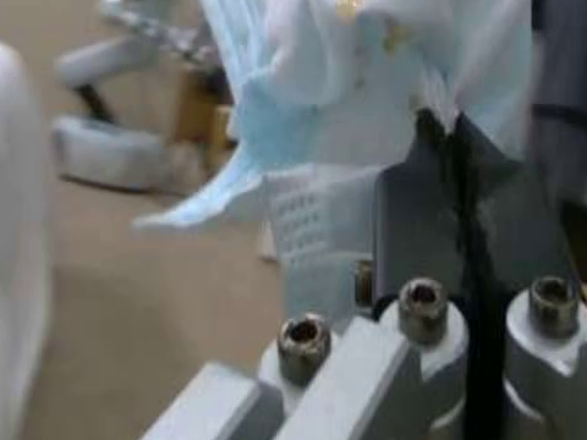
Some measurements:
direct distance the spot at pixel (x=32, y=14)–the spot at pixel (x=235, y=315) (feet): 7.5
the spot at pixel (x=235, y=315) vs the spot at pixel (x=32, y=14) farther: spot at pixel (x=32, y=14)
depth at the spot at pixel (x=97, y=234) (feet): 8.4
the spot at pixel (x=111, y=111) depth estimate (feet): 11.8
